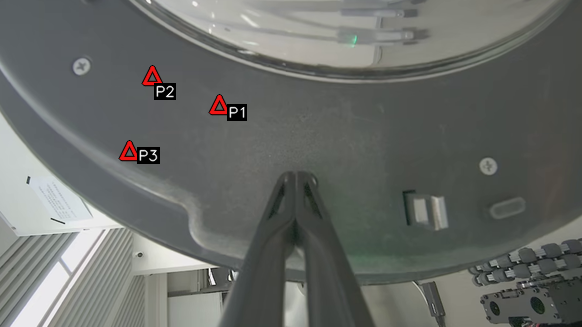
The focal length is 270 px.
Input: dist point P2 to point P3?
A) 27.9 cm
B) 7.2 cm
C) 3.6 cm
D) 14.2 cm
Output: C
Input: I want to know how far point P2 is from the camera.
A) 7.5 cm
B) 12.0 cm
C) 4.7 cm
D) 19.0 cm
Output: B
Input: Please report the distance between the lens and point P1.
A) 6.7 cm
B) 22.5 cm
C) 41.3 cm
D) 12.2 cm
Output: D
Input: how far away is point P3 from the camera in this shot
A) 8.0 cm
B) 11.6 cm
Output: B
